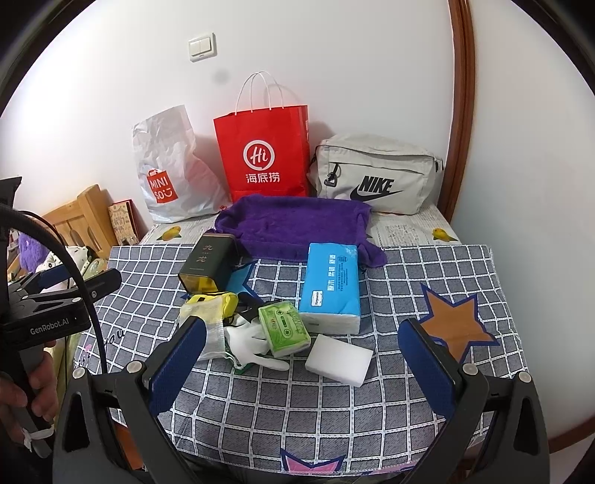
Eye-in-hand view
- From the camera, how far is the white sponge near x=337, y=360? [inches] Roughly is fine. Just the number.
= 11
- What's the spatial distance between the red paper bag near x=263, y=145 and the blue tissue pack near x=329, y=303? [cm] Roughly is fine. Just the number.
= 42
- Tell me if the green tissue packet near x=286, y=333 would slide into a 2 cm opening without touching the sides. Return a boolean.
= False
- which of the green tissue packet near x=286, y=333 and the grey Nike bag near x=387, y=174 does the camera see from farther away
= grey Nike bag
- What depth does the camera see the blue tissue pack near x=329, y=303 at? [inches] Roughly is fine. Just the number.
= 12
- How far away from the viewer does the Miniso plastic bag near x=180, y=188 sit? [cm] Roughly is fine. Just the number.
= 53
